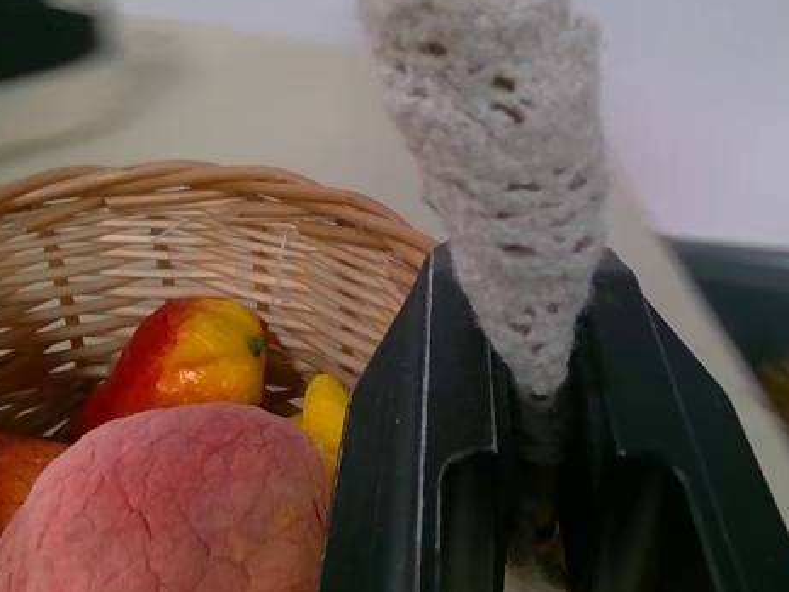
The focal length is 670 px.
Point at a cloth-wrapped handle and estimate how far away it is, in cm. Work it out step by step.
Position in the image: (492, 136)
Opposite edges: (402, 134), (599, 84)
Size in pixels = √((599 - 402)² + (134 - 84)²) = 203 px
Physical size ≈ 1.8 cm
Distance from the camera = focal length · physical size / size in pixels = 670 · 1.8 / 203 = 5.9 cm
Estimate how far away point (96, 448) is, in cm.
13.5
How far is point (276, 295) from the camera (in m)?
0.220
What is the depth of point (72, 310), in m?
0.214
